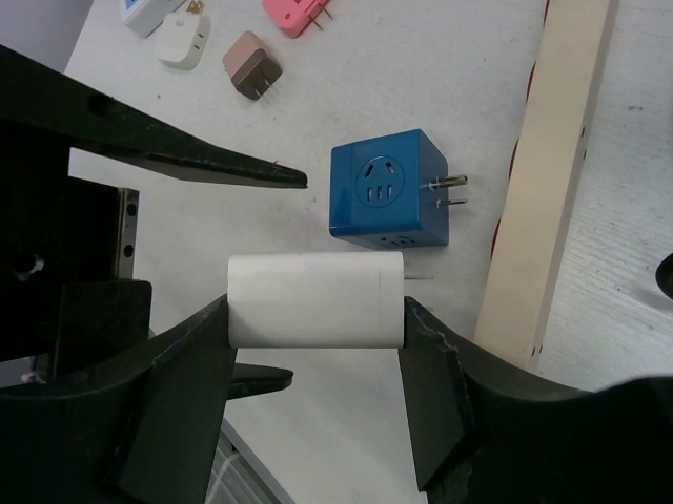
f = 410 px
[request] From the camera's viewpoint, is the white plug-in charger near x=314, y=300 closer in than the spot at pixel x=542, y=354?
[reply] yes
[request] does the blue cube adapter near x=389, y=190 sit closer to the lens than the spot at pixel x=109, y=453 does
[reply] no
[request] how far is the blue cube adapter near x=389, y=190 from the white plug-in charger near x=314, y=300 in real life
Report lengths in inches.
[reply] 5.0
[request] Out of the spot at pixel x=201, y=244 and the cream power strip near x=542, y=179, which is closer in?
[reply] cream power strip near x=542, y=179
[request] What's the z-distance of the spot at pixel x=656, y=290 from the camera? Report lengths in inches.
[reply] 8.4
[request] Depth check: which is nearer the camera, the spot at pixel x=630, y=144 or the spot at pixel x=281, y=269?
[reply] spot at pixel x=281, y=269
